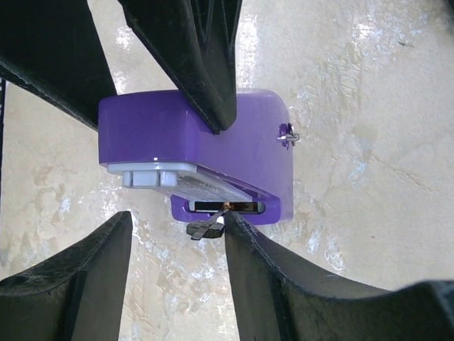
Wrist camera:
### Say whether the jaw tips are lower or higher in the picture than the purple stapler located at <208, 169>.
Lower

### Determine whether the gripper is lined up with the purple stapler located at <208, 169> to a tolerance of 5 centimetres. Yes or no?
Yes

